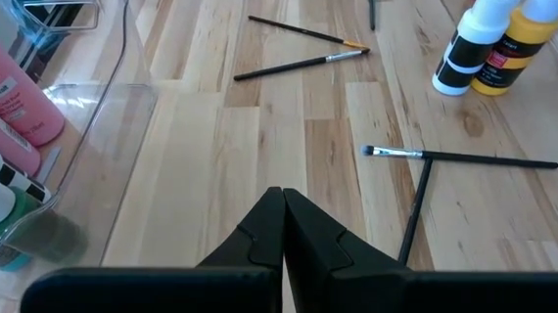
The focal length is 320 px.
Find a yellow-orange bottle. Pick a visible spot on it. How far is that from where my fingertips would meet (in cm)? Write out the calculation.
Where the fingertips would meet: pixel (283, 208), depth: about 11.0 cm
Yellow-orange bottle: pixel (535, 18), depth: about 24.4 cm
Ahead = object depth - fingertip depth = 24.4 - 11.0 = 13.4 cm
Right of the fingertips: about 20.9 cm
Down from the fingertips: about -12.4 cm
Straight-line distance = sqrt(ahead^2 + right^2 + down^2) = sqrt(13.4^2 + 20.9^2 + (-12.4)^2) = 27.8 cm
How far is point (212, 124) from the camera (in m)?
0.32
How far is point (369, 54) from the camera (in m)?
0.35
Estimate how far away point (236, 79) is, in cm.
35.2
